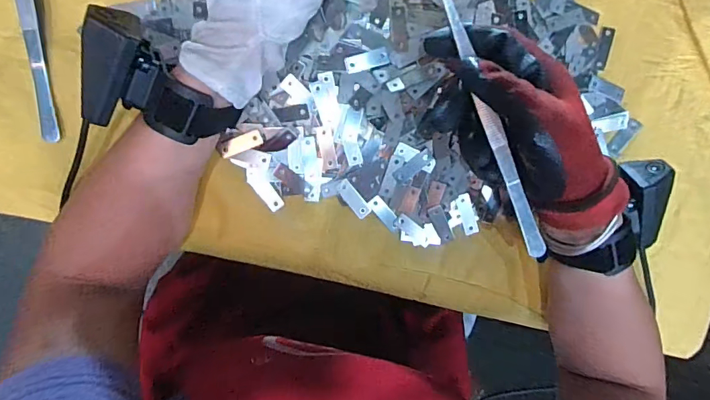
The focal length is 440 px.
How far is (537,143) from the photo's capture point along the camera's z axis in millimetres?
273

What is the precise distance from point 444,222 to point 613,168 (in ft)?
0.438

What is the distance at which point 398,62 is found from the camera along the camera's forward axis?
35.0 centimetres

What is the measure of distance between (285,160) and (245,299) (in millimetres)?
212

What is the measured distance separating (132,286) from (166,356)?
0.555 feet

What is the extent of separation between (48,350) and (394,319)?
326mm

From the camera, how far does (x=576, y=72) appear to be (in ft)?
1.233

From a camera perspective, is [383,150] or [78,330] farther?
[383,150]

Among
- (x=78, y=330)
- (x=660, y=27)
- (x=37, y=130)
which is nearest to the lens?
(x=78, y=330)

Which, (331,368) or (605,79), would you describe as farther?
(605,79)

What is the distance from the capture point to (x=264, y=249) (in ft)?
1.201

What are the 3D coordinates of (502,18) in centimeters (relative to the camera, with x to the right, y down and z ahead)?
(11.8, -14.4, 35.4)

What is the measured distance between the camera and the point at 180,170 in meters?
0.310

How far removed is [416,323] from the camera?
1.611 ft

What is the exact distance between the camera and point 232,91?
10.80 inches

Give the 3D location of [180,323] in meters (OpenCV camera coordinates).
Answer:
(-0.183, 0.130, 0.468)

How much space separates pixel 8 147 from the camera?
32.8 cm

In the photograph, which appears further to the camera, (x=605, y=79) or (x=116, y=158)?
(x=605, y=79)

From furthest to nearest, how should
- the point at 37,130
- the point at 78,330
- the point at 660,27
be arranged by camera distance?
the point at 660,27 > the point at 37,130 > the point at 78,330

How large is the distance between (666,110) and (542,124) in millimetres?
202

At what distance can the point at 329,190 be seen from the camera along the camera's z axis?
1.197ft

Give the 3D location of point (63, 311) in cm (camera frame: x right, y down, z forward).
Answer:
(-18.7, 7.2, 28.6)

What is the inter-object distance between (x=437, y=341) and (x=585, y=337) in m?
0.175
